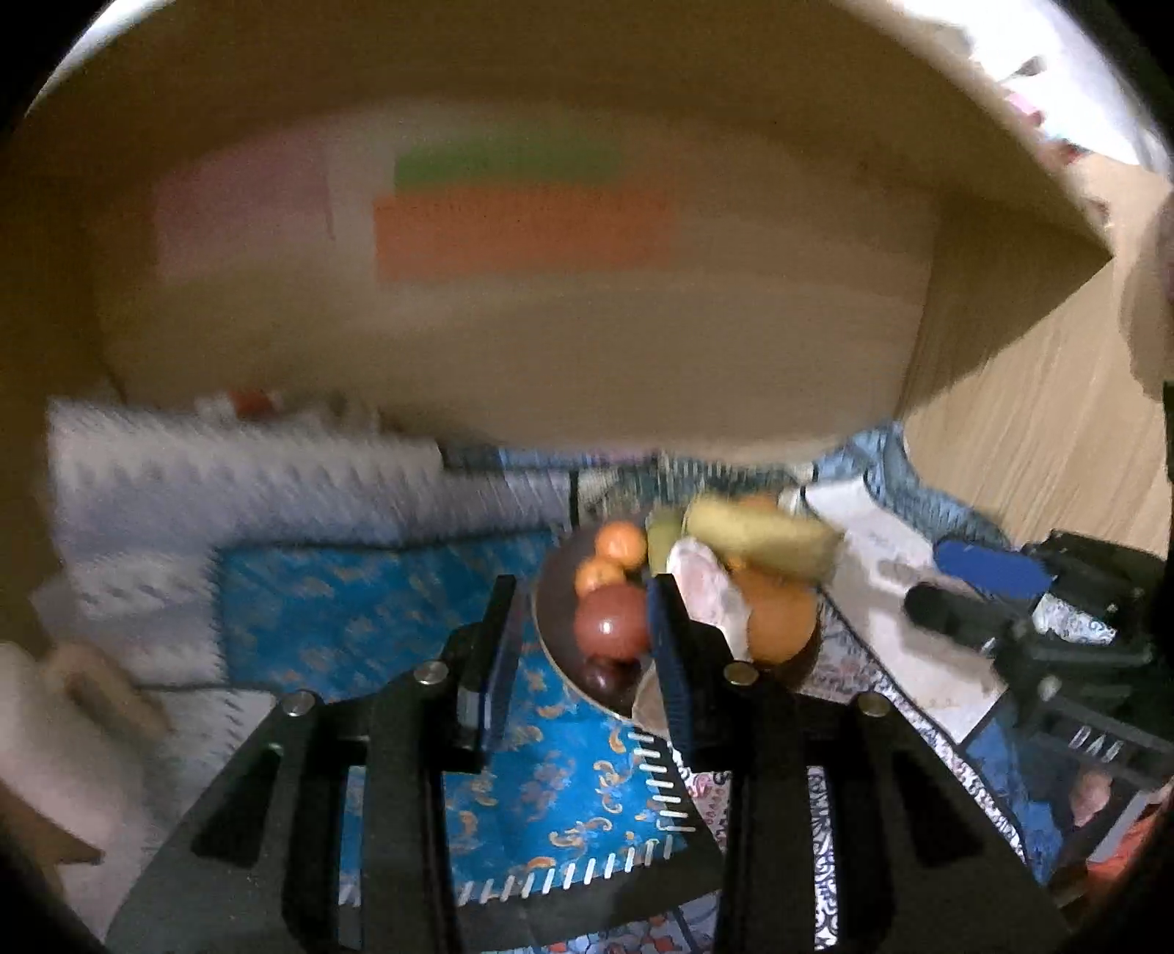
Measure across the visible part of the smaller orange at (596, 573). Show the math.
Physical size ~ 3.0 cm
Edge pixels: (575, 581), (619, 565)
Size in pixels = sqrt((619 - 575)**2 + (581 - 565)**2) = 47 px
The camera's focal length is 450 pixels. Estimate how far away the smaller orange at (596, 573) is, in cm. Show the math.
Depth = focal length * physical size / size in pixels = 450 * 3.0 / 47 = 28.7 cm
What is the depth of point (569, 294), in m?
0.299
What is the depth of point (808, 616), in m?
0.238
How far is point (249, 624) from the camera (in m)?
0.195
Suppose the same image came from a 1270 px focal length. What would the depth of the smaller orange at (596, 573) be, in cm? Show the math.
Depth = focal length * physical size / size in pixels = 1270 * 3.0 / 47 = 81.1 cm
